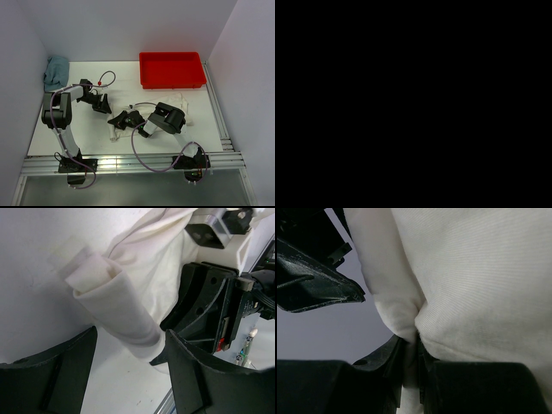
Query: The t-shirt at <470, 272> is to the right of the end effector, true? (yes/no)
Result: yes
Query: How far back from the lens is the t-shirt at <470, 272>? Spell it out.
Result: seven centimetres
